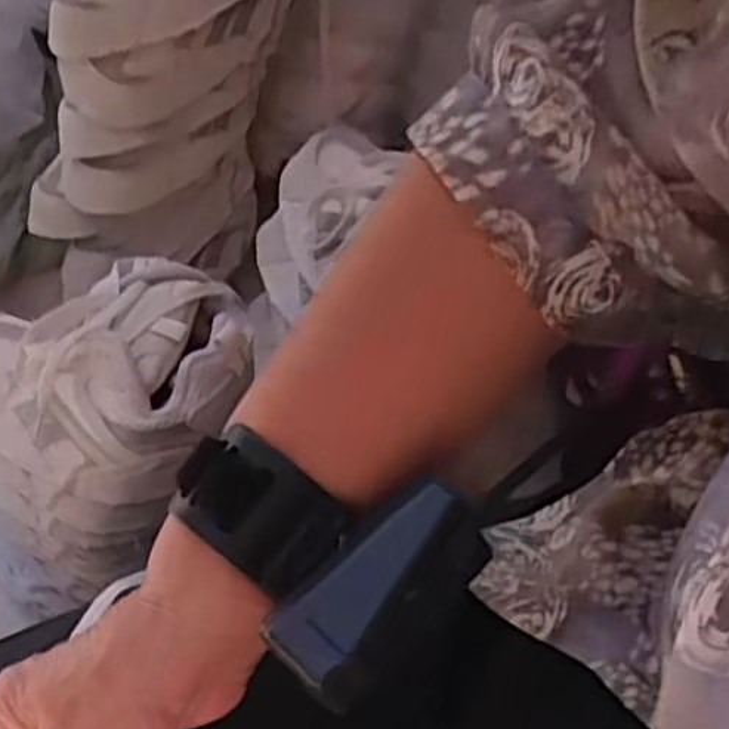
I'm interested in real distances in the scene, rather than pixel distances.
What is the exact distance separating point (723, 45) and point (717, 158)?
2.7cm

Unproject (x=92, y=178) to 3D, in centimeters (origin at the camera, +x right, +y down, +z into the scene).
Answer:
(-22.2, -14.8, 80.3)

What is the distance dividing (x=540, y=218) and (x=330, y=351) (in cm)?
6.9

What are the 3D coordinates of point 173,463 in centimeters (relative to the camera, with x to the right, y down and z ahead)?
(-10.5, 5.5, 53.1)

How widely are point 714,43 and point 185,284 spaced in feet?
1.177

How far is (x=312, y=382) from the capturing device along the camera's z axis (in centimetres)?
29.7

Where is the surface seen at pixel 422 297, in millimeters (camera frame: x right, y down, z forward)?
(15, -18, 297)

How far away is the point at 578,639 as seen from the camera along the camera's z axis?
31.3 cm

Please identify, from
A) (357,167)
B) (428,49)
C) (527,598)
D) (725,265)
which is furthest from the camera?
(428,49)

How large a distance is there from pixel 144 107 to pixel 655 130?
0.588 m

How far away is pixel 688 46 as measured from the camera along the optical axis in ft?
0.897

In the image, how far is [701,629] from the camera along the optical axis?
0.224 m

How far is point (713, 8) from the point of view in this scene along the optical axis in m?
0.274

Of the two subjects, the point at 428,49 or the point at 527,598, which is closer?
the point at 527,598

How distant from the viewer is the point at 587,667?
0.300 metres

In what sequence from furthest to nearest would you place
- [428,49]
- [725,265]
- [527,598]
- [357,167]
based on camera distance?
[428,49] → [357,167] → [527,598] → [725,265]

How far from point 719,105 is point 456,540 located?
128 millimetres

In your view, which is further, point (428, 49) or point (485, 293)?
point (428, 49)

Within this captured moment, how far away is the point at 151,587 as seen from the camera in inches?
11.85

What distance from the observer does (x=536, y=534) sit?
39.9cm

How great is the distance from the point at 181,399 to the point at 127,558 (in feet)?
0.422

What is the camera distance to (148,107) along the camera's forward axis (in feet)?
2.600
